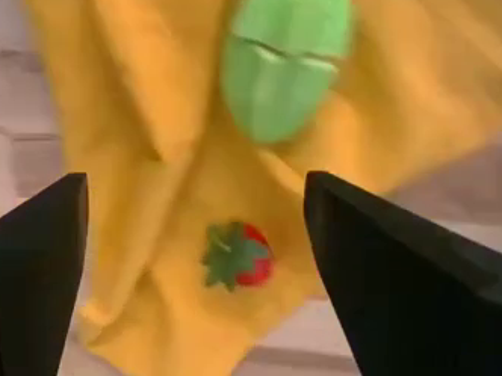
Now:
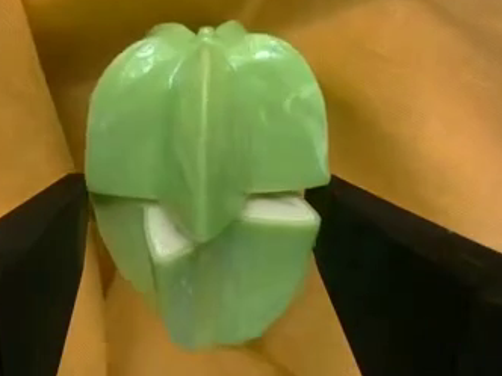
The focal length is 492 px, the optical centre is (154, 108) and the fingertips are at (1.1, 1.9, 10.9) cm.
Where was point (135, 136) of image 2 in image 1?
[261, 13]
